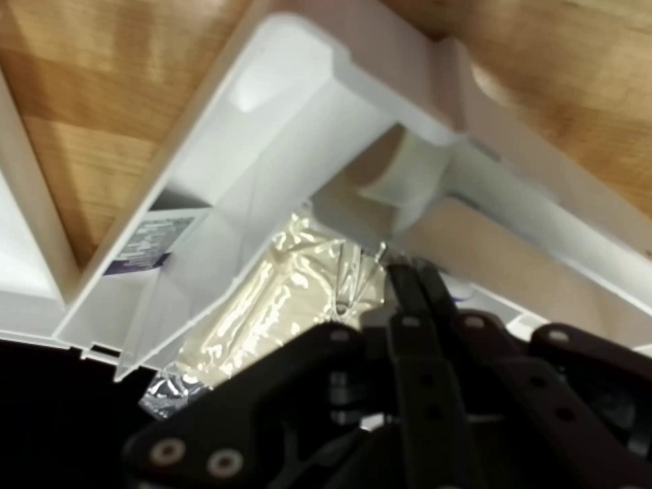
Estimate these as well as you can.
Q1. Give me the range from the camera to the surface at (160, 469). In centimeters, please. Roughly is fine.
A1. Approx. 8cm

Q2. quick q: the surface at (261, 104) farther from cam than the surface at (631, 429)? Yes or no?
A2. Yes

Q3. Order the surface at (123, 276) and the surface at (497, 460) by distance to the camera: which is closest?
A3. The surface at (497, 460)

